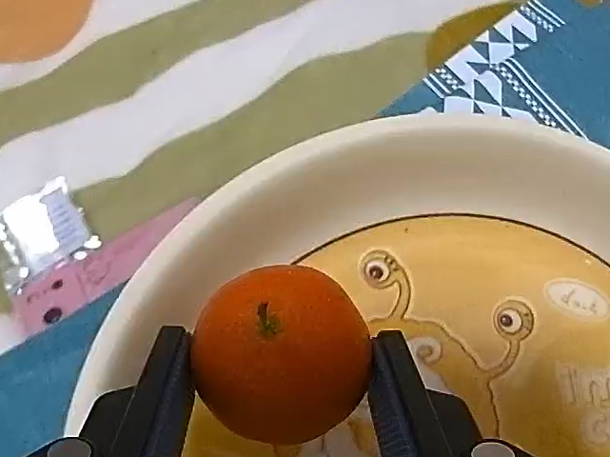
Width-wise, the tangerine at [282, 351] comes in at 1.4 inches.
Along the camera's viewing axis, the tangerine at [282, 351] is 4.0 inches out.
